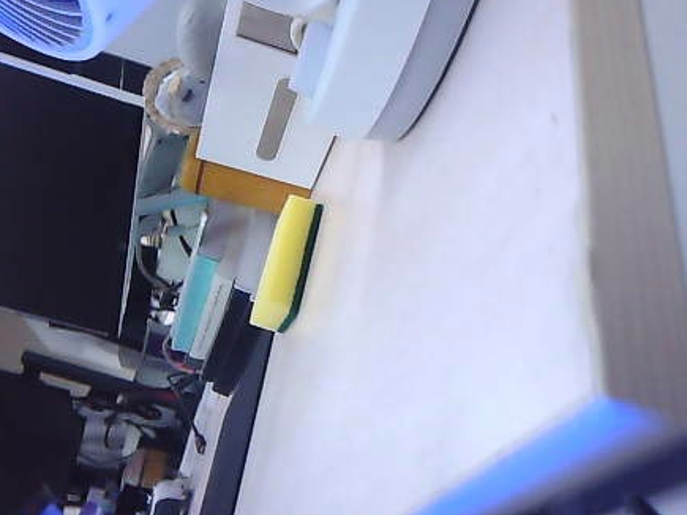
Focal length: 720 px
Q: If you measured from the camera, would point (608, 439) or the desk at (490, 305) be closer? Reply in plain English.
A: It's point (608, 439).
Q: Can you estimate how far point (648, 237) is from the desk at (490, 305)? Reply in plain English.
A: About 54 mm, straight-line.
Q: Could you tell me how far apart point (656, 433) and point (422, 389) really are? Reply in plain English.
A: The distance is about 103 mm.
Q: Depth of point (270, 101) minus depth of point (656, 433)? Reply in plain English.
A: Point (270, 101) sits 515 mm further back.
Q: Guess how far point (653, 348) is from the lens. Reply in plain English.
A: Somewhere near 140 mm.
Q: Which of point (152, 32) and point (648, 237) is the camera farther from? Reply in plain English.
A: Point (152, 32) is the more distant one.
